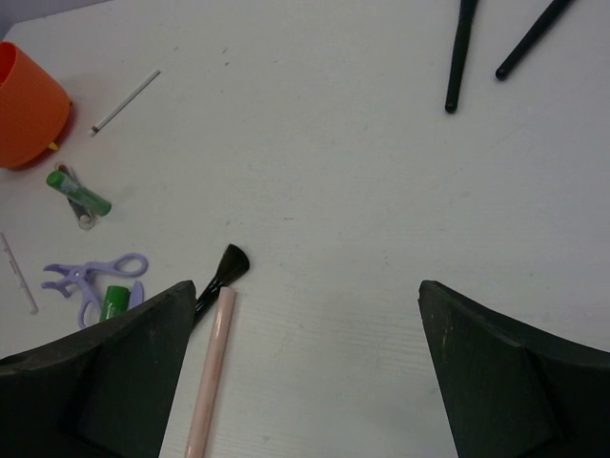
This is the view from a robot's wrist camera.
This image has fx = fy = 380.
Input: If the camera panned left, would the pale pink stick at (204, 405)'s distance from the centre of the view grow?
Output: no
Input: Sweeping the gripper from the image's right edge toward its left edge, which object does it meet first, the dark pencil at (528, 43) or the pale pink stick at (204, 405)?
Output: the dark pencil
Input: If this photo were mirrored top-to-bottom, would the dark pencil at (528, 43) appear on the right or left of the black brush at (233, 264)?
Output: right
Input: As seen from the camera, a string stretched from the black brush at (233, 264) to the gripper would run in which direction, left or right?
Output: right
